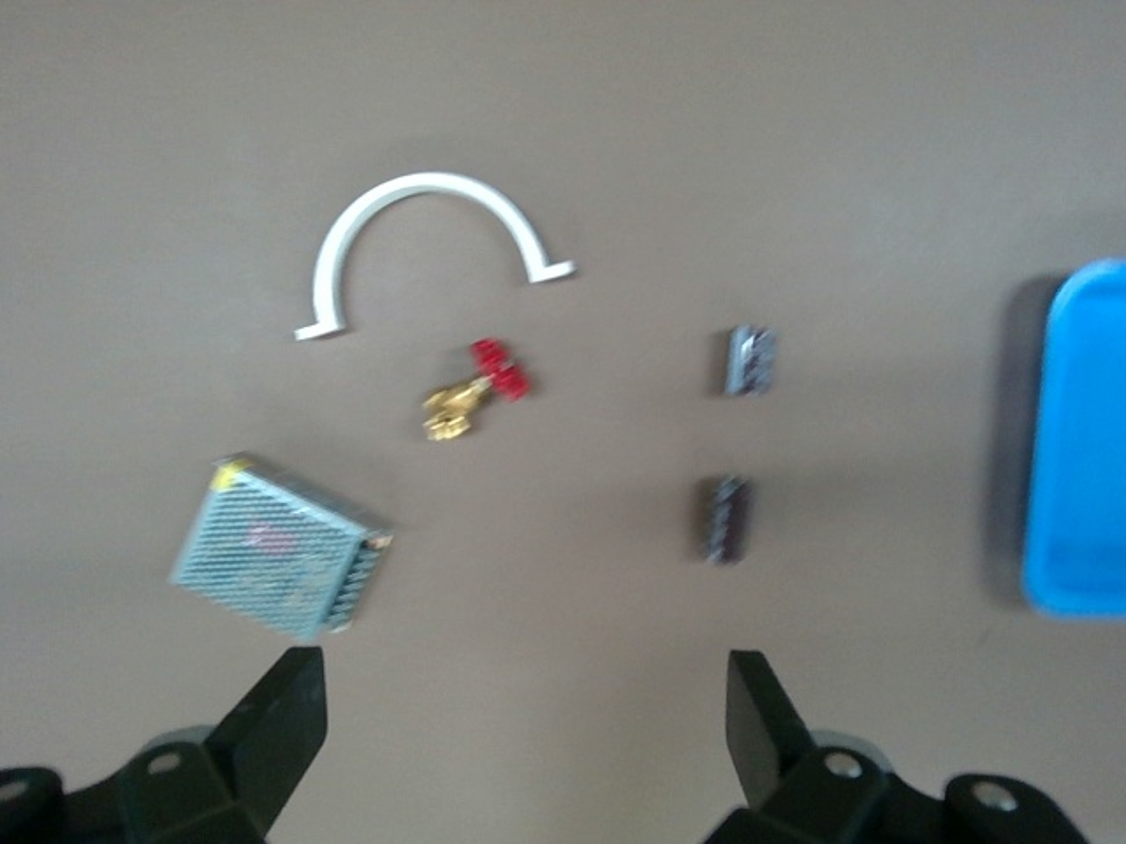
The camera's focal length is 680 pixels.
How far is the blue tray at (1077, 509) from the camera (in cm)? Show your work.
Physical size ≈ 25.5 cm
Edge pixels: (1074, 275), (1074, 614)
Apparent size = 614 - 275 = 339 px
Depth = focal length * physical size / apparent size = 680 * 25.5 / 339 = 51.2 cm
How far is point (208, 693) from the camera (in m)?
0.551
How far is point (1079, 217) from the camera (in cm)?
50.4
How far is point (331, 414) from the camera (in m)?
0.518
